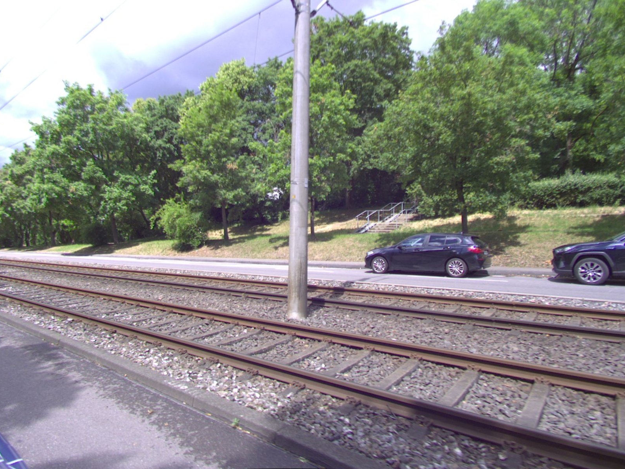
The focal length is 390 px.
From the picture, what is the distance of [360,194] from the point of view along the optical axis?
3941cm

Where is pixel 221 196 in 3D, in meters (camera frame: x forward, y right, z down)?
(24.88, -5.91, -2.40)

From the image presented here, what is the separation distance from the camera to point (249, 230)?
119 feet

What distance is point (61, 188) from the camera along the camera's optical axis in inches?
1218

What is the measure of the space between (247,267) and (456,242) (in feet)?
30.1

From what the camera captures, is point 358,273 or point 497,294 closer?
point 497,294

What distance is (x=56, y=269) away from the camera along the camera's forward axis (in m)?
19.2

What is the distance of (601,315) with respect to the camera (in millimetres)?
6771

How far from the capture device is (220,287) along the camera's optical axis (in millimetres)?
10210

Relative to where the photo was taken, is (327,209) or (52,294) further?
(327,209)

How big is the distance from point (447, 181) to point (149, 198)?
32.9m

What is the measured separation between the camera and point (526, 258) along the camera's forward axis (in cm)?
1507

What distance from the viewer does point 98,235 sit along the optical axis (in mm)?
37721

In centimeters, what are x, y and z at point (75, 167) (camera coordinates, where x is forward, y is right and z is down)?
(3295, -2072, -573)

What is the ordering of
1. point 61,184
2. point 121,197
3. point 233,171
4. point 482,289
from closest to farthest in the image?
point 482,289, point 233,171, point 61,184, point 121,197

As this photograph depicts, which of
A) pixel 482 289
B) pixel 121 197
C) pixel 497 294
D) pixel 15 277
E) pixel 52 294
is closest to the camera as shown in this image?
pixel 497 294

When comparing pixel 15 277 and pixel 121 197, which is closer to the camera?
pixel 15 277

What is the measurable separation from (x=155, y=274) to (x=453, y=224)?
55.9 feet

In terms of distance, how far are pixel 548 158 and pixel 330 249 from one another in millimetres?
15237

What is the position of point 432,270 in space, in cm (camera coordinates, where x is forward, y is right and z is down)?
(1320, 398, 116)

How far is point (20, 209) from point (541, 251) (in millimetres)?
50588

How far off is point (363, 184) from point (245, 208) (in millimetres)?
12200

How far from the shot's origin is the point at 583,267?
10.8m
